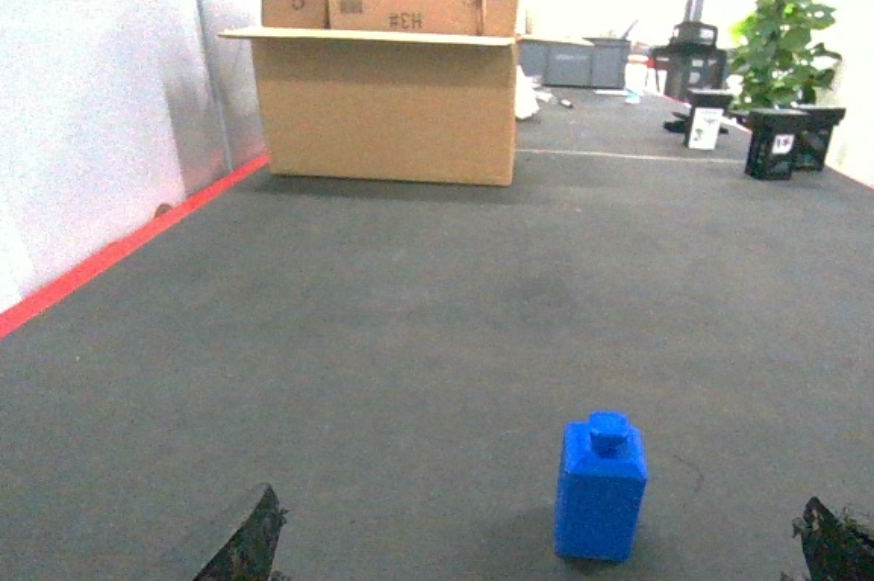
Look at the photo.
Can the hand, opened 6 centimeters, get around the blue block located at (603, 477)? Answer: Yes.
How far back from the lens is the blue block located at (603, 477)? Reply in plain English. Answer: Approximately 33.3 centimeters.
